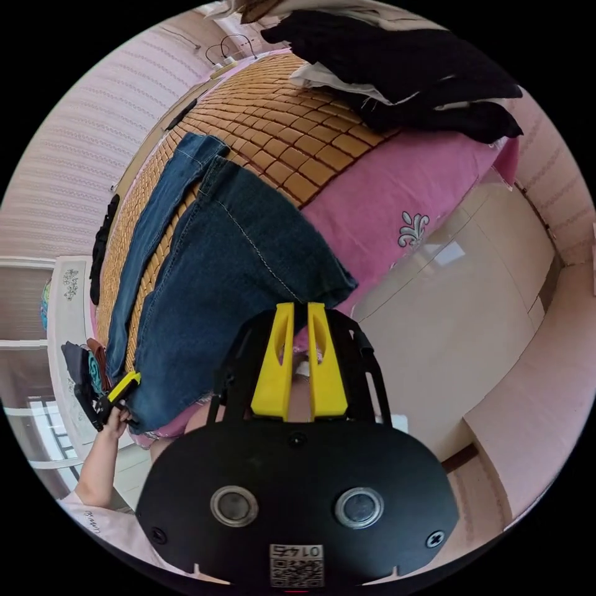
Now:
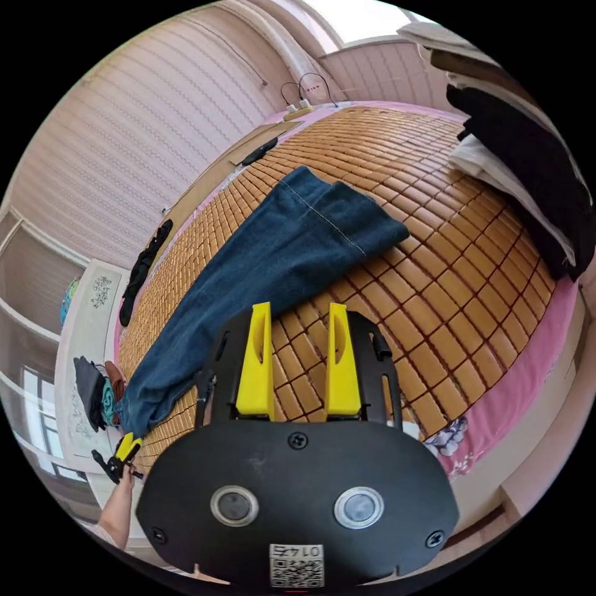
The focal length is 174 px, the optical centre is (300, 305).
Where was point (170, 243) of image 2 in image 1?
[118, 214]
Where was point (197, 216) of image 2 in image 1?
[135, 184]
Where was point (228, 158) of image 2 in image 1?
[162, 123]
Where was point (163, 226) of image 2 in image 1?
[112, 202]
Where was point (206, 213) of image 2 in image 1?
[141, 180]
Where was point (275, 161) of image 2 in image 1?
[188, 122]
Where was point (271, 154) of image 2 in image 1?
[188, 116]
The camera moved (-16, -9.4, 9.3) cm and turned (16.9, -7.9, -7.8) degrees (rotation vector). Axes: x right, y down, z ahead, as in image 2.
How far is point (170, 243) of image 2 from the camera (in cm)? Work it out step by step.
Same point in image 1: (118, 214)
Lens distortion: too large to triangulate
Depth by eye ≈ 65.3 cm
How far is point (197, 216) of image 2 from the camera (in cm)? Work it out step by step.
Same point in image 1: (135, 184)
Lens distortion: too large to triangulate
Depth by eye ≈ 56.5 cm
